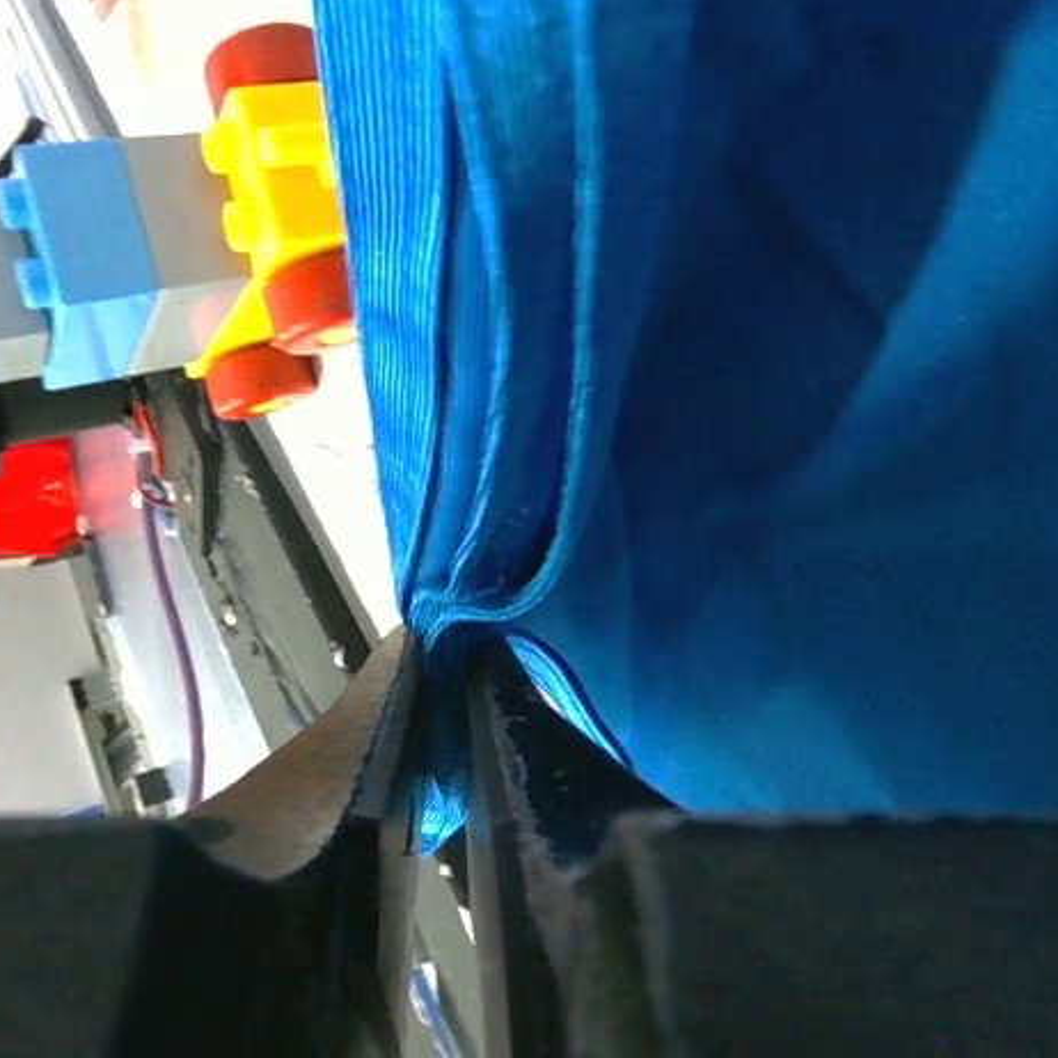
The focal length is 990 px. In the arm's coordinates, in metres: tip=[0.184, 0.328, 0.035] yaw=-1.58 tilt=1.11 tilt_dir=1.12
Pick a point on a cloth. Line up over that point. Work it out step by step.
Cloth: at (880, 285)
Spot straight below the gripper: (594, 593)
Gap right in the image ≈ 0.043 m
Gap up in the image ≈ 0.059 m
Image right, in the arm's axes = (cos(yaw), sin(yaw)) = (cos(-1.58), sin(-1.58)) = (-0.009, -1.000)
Image up, in the arm's axes = (-sin(yaw), cos(yaw)) = (1.000, -0.009)
Move = gap right × image right + gap up × image up = 0.043 × (-0.009, -1.000) + 0.059 × (1.000, -0.009) = (0.059, -0.044) m
Target = tip + move = (0.184, 0.328) + (0.059, -0.044) = (0.243, 0.284) m
Distance to move = √(0.059² + (-0.044)²) = 0.074 m
Lined up to begin with (within 0.02 m)? 0.074 ≥ 0.02, so no
